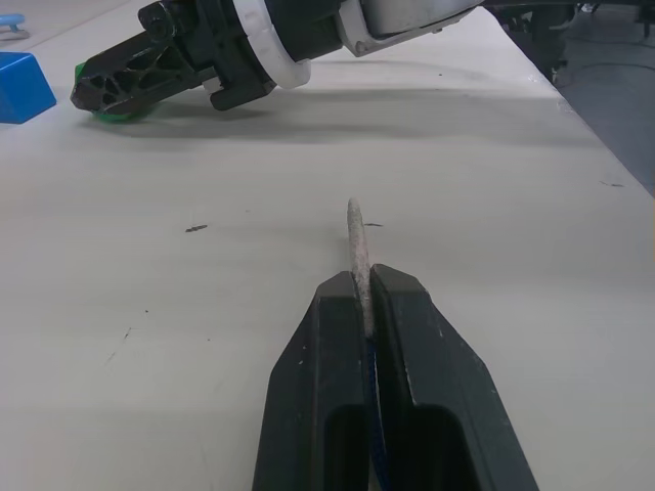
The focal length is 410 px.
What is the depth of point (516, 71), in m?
0.251
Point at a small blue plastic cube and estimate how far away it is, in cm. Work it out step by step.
Position in the image: (26, 94)
Edges: (28, 53), (28, 119)
Span in pixels = 119 − 53 = 66 px
Real span ≈ 3.5 cm
Distance from the camera = focal length × real span ÷ span in pixels = 410 × 3.5 ÷ 66 = 21.7 cm
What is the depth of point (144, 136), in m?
0.203
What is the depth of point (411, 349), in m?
0.066
